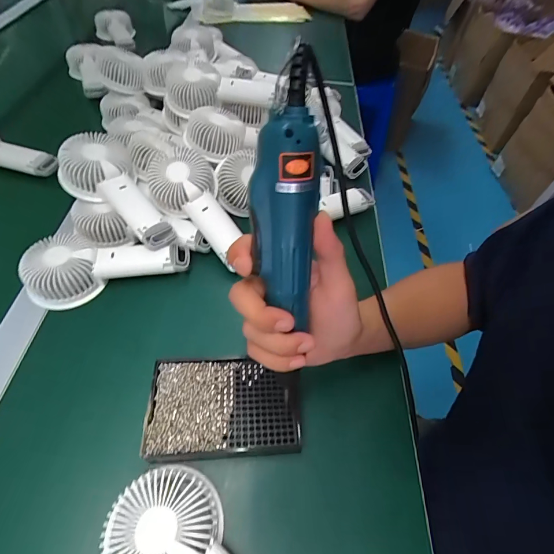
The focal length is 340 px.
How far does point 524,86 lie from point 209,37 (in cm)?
185.3

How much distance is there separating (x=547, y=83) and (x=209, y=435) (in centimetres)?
190.3

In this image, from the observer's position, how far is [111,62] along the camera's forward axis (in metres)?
0.562

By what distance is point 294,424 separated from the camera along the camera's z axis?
0.322 meters

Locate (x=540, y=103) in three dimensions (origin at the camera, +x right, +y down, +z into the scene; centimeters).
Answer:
(111.7, -73.5, 145.6)

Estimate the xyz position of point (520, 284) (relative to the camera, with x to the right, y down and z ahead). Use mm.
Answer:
(226, 7, 319)

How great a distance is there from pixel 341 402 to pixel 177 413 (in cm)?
15.5

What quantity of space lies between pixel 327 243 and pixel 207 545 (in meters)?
0.236

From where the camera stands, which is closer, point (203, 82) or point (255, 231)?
point (255, 231)

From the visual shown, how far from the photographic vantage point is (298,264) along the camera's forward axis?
0.753 ft

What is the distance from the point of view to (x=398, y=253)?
1613 millimetres

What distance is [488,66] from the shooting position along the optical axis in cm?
212.2

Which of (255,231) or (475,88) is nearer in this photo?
(255,231)

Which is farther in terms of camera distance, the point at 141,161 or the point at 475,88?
the point at 475,88

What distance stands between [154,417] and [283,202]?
231 millimetres

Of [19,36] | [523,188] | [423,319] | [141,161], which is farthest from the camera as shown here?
[523,188]

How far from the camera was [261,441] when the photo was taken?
31.0 centimetres

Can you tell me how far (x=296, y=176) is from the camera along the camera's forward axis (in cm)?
19.9

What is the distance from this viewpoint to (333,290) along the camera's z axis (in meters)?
0.246

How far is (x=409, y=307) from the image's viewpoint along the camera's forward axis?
0.355 m

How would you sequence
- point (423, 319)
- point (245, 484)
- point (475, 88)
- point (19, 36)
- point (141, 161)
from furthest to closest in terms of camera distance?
point (475, 88) > point (19, 36) > point (141, 161) > point (423, 319) > point (245, 484)

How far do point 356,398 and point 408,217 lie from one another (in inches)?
55.76

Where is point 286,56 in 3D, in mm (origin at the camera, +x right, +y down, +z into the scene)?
(31, -717, 1121)
